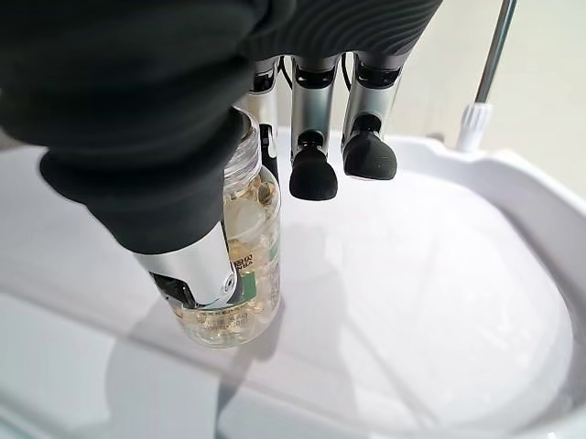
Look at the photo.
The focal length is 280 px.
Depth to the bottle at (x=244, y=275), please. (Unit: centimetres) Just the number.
11.3
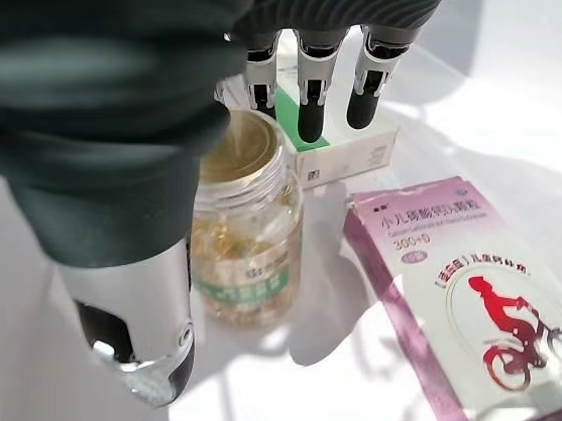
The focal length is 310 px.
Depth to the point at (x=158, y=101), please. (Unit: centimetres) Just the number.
5.0
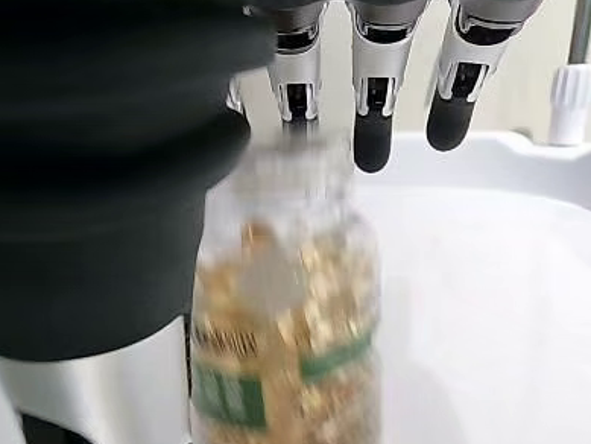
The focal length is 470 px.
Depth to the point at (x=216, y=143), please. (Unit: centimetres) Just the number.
5.5
